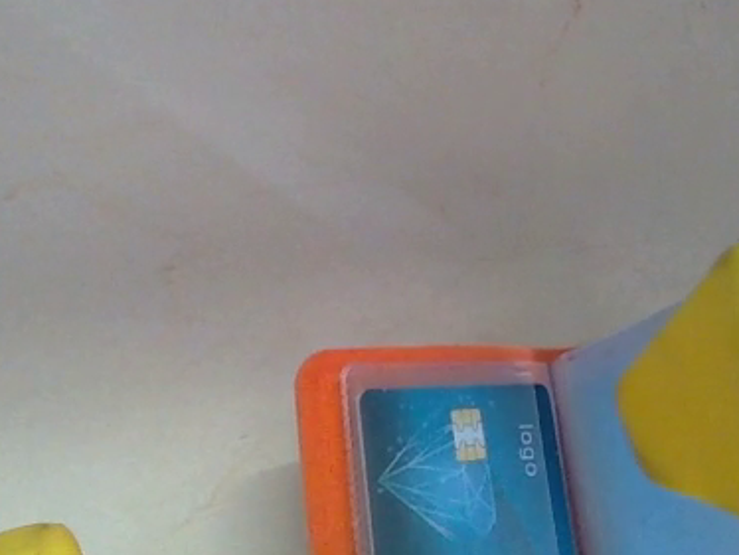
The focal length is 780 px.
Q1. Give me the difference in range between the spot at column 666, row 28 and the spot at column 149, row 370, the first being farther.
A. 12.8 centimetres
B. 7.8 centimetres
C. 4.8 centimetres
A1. C.

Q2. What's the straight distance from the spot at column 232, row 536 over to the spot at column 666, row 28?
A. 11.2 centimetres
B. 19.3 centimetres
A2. B.

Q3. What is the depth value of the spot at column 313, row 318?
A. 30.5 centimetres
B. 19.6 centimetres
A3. B.

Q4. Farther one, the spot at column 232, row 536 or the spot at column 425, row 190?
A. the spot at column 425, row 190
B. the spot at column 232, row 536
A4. A.

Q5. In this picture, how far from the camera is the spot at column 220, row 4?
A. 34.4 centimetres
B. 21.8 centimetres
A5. B.

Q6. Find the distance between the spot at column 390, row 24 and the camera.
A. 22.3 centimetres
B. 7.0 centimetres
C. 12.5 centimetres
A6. A.

